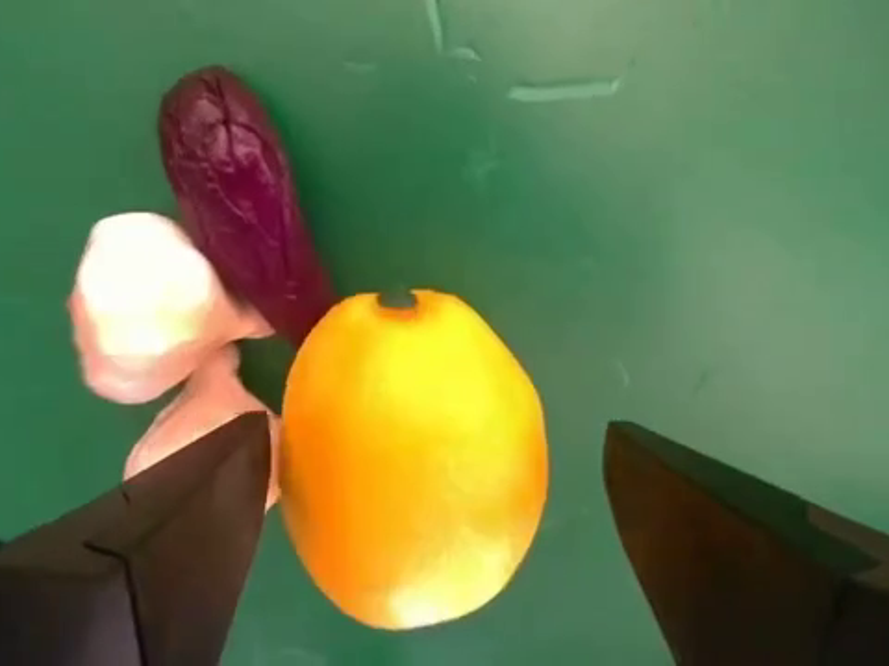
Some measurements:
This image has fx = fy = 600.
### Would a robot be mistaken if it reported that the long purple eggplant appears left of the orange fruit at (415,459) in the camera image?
no

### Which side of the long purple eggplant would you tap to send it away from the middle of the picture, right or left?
right

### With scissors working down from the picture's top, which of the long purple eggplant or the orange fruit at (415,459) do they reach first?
the long purple eggplant

